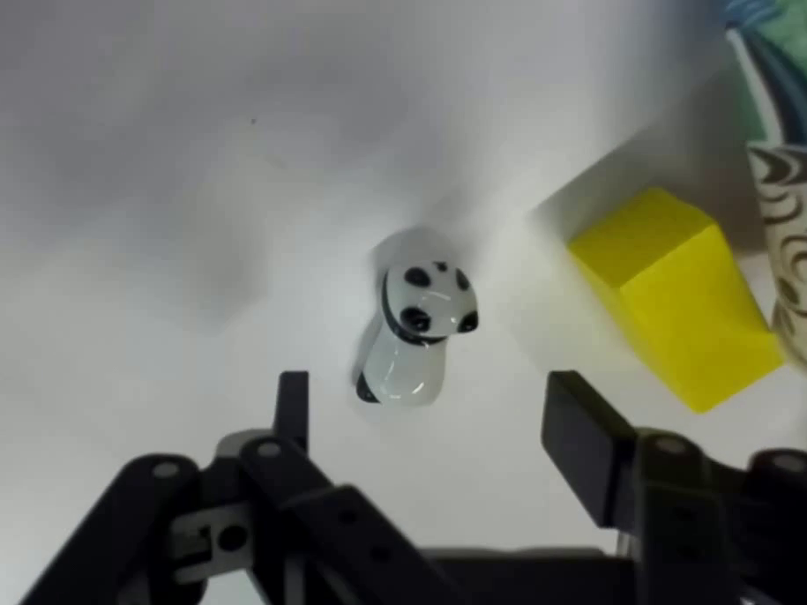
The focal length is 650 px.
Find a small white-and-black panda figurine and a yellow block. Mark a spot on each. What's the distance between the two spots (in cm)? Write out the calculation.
Small white-and-black panda figurine: pixel (407, 353), depth ≈ 19.5 cm
Yellow block: pixel (688, 307), depth ≈ 18.0 cm
Difference across the image ≈ 7.7 cm
Depth difference = 19.5 − 18.0 = 1.5 cm
Total distance = √(difference across the image² + depth difference²) = √(7.7² + 1.5²) = 7.8 cm
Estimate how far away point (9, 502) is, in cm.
22.2
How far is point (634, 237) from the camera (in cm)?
18.1
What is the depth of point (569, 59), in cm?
16.6
